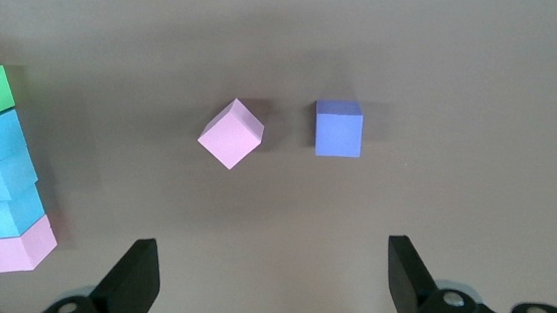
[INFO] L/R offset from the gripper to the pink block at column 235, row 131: left: 7 cm
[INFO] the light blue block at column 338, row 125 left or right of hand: right
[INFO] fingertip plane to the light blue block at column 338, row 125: 35 cm
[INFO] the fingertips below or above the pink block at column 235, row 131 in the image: below
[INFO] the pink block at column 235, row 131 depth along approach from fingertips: 35 cm
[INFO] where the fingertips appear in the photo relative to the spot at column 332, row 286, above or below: above
